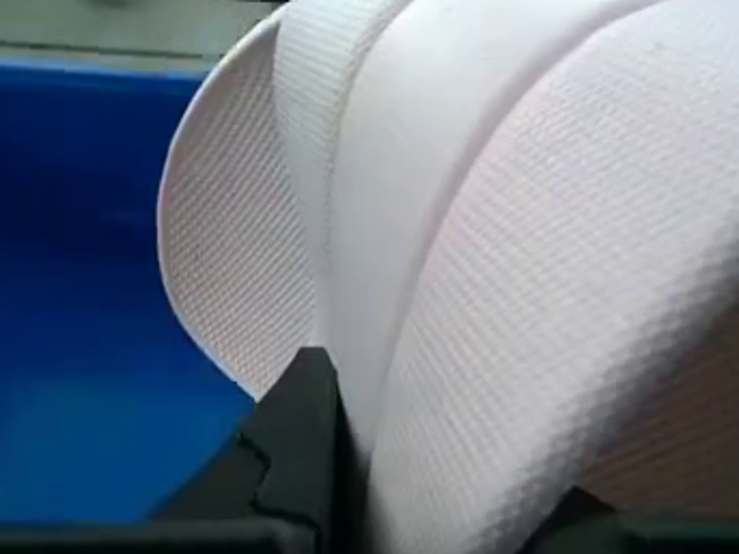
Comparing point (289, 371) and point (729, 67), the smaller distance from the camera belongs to point (729, 67).
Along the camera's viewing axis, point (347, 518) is 3 inches out.
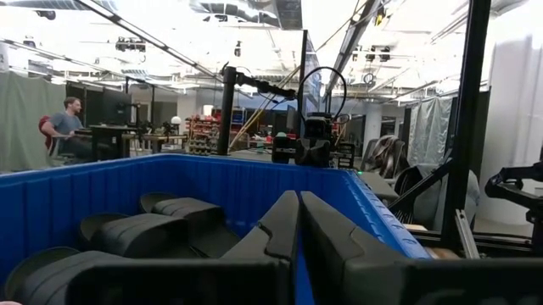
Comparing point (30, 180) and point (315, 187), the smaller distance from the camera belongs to point (30, 180).
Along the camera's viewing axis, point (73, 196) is 15 inches out.
